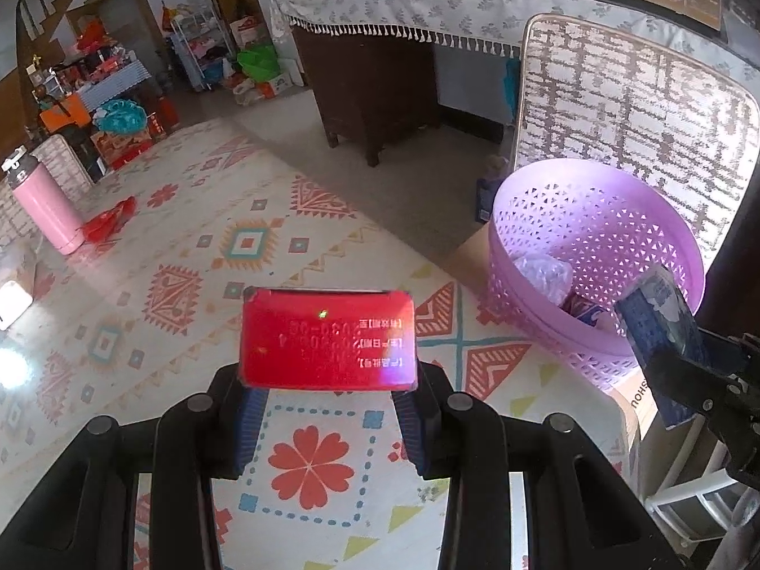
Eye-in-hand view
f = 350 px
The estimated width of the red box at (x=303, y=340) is 2.1 cm.
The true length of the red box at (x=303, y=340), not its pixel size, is 3.8 cm.
